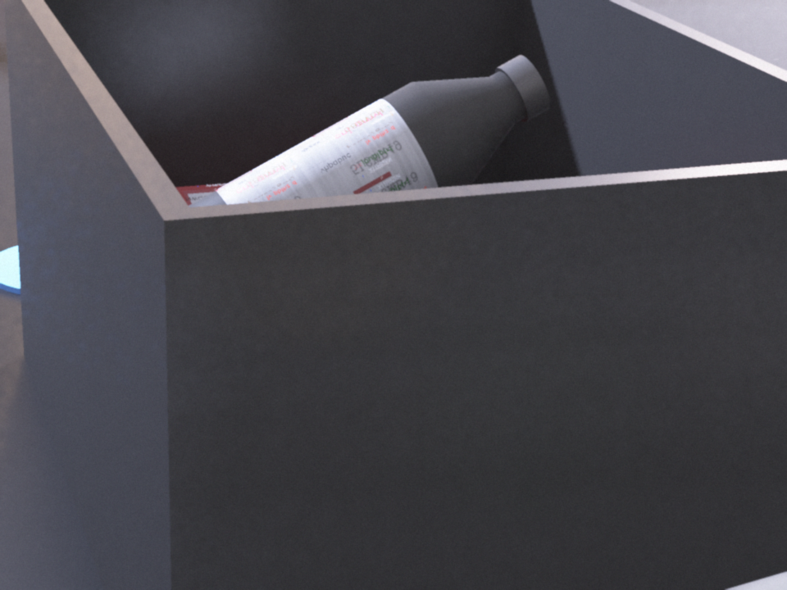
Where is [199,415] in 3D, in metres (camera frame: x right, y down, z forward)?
(-0.063, 0.039, 0.521)

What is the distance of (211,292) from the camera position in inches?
19.91

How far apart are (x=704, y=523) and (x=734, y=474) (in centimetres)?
2.2

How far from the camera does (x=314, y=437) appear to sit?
53.8 centimetres

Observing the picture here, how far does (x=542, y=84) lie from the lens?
77.4 centimetres

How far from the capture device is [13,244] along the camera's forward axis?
1086 mm

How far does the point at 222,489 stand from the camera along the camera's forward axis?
1.751 feet

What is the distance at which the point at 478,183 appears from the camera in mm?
969

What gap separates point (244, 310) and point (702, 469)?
7.67 inches

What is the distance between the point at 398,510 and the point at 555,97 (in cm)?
39.3

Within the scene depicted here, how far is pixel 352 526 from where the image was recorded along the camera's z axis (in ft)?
1.827

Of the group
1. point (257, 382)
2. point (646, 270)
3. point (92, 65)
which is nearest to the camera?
point (257, 382)

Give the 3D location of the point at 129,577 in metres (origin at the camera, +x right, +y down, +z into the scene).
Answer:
(-0.103, 0.110, 0.627)

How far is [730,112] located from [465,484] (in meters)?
0.251

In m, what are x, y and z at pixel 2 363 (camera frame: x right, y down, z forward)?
(-0.221, 0.039, 0.910)

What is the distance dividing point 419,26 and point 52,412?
302 millimetres

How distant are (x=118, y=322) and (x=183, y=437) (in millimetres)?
86

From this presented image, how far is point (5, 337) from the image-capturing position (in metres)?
0.944

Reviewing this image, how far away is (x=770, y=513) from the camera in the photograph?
620 millimetres

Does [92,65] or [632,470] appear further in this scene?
[92,65]

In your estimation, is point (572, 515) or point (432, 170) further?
point (432, 170)

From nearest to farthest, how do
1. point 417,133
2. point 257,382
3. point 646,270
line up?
point 257,382 < point 646,270 < point 417,133
